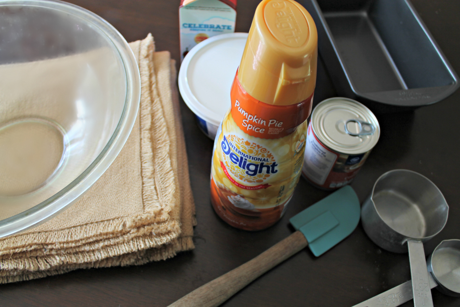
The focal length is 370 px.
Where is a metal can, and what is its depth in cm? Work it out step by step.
Pixel: (338, 142)
Edge pixels: (319, 187), (355, 101)
Size in the image = sqrt((355 - 319)^2 + (187 - 101)^2) = 93 px
True size ≈ 10.2 cm
Distance = focal length * true size / size in the image = 370 * 10.2 / 93 = 40.6 cm
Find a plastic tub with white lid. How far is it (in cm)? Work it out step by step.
Pixel: (211, 78)
Edge pixels: (199, 127), (222, 34)
Size in the image = sqrt((222 - 199)^2 + (127 - 34)^2) = 96 px
True size ≈ 11.6 cm
Distance = focal length * true size / size in the image = 370 * 11.6 / 96 = 44.7 cm
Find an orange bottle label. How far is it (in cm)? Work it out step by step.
Pixel: (257, 159)
Edge pixels: (242, 227), (268, 104)
Size in the image = sqrt((268 - 242)^2 + (227 - 104)^2) = 126 px
True size ≈ 11.0 cm
Distance = focal length * true size / size in the image = 370 * 11.0 / 126 = 32.3 cm
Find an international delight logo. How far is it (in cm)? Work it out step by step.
Pixel: (247, 162)
Edge pixels: (220, 142), (269, 185)
Size in the image = sqrt((269 - 220)^2 + (185 - 142)^2) = 65 px
True size ≈ 5.6 cm
Distance = focal length * true size / size in the image = 370 * 5.6 / 65 = 31.9 cm
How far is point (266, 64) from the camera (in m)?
0.256
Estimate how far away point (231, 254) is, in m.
0.403
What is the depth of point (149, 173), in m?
0.403
